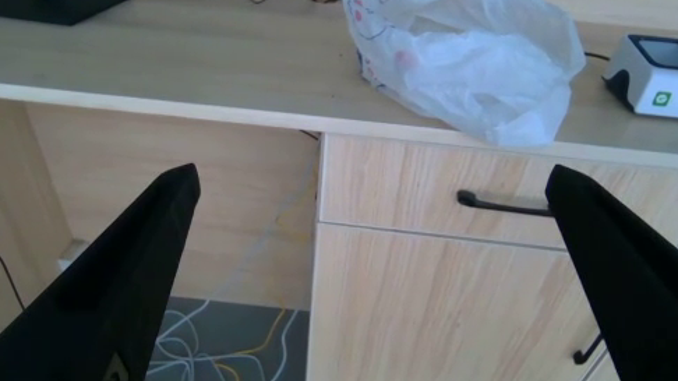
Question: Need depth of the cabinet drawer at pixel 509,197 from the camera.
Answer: It's 20.8 in away.

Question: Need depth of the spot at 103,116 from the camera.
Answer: It's 40.5 in away.

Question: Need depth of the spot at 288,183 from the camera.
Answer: It's 43.1 in away.

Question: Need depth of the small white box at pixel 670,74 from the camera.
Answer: It's 20.7 in away.

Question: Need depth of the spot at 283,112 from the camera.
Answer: It's 19.1 in away.

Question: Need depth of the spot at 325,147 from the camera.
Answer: It's 20.0 in away.

